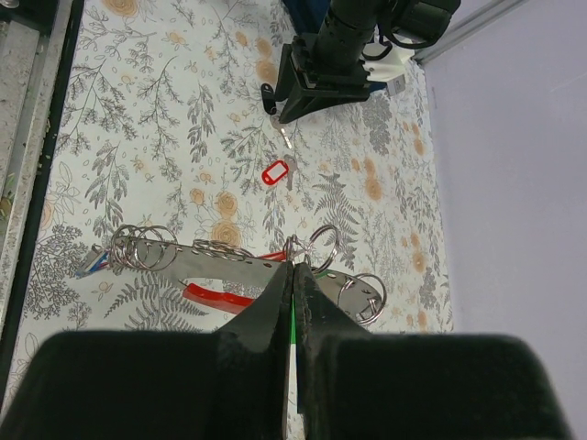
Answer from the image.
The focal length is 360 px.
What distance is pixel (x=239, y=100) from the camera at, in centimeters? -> That's 47.8 centimeters.
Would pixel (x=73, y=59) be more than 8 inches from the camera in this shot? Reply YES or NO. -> YES.
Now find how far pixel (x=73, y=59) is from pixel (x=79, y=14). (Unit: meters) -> About 0.054 meters.
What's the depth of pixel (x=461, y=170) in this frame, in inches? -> 31.0 inches or so.
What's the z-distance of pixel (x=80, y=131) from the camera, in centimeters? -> Estimated at 34.2 centimeters.
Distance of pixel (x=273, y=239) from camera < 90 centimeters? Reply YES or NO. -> YES.
